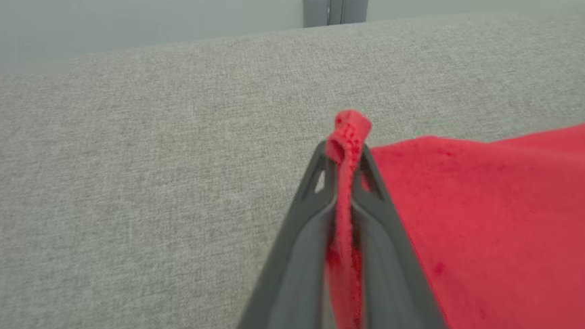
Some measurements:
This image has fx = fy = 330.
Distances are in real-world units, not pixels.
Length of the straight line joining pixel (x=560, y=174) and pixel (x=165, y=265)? 0.181 m.
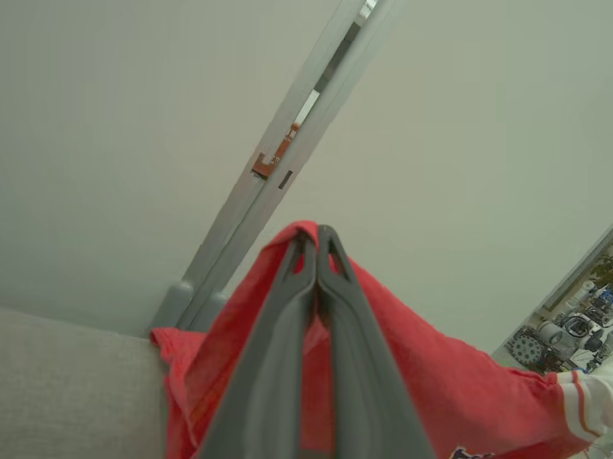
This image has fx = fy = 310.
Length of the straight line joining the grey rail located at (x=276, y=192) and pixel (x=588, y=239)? 0.954 m.
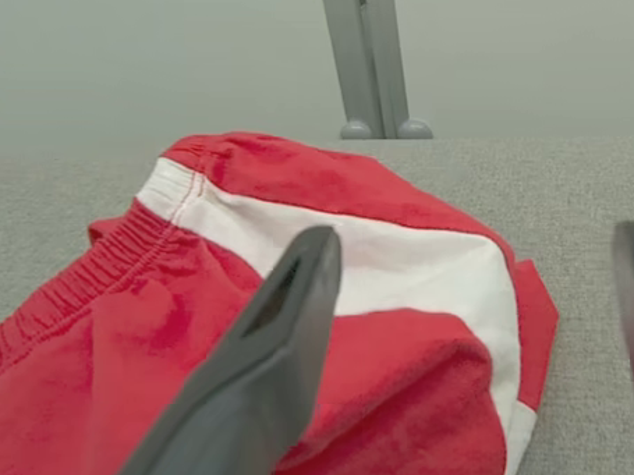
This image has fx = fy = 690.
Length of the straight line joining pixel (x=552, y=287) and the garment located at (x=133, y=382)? 0.180 m.
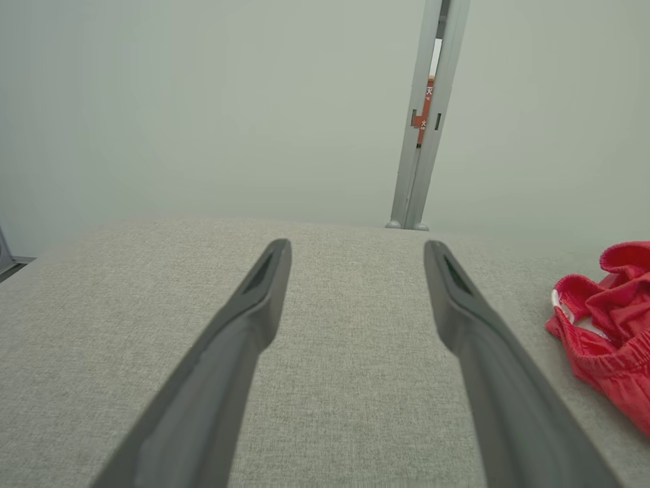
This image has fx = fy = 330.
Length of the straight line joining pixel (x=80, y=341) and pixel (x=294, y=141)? 0.554 m.
